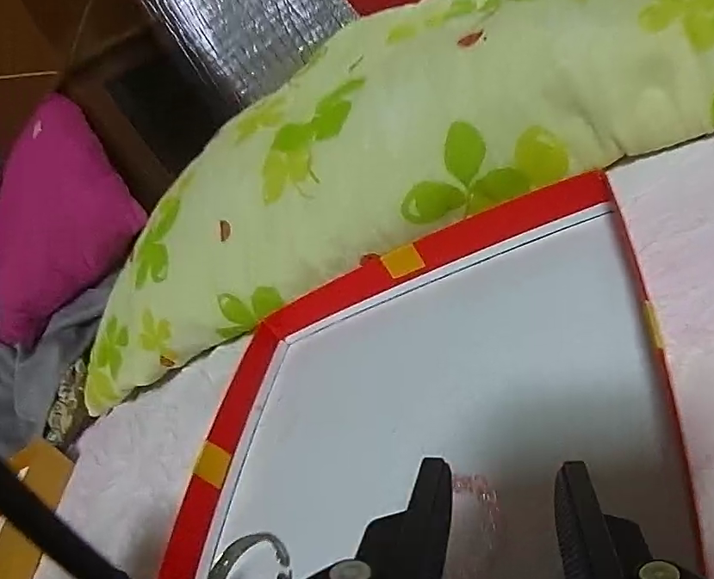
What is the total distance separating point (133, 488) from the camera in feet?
1.400

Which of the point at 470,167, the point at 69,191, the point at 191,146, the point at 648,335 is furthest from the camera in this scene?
the point at 191,146

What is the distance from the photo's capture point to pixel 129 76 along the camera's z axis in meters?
0.962

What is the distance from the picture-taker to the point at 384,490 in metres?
0.231

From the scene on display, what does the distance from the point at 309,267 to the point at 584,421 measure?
0.879 ft

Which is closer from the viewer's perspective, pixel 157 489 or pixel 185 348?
pixel 157 489

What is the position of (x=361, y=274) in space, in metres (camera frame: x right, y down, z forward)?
(0.003, -0.010, 0.356)

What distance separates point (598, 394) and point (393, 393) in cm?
11.4

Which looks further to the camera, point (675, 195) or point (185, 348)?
point (185, 348)

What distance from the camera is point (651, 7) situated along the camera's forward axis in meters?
0.271

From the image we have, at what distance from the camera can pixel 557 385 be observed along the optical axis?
21.1 cm

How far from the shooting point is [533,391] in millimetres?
218

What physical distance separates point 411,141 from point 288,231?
0.123 meters

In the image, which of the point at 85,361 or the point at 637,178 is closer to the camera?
the point at 637,178

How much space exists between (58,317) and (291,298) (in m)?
0.627

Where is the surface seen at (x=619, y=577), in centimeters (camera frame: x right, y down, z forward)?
(4.0, 4.6, 6.7)

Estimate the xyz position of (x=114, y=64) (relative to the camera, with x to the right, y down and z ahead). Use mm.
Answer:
(-521, -453, 936)

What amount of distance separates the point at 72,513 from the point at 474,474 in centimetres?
51.7

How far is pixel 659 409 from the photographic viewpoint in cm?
17.1

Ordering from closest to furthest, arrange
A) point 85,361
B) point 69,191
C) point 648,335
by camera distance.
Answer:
point 648,335, point 85,361, point 69,191

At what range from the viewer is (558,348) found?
227 millimetres

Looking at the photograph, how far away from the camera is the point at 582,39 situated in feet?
0.947

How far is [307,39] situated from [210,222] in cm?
61.2
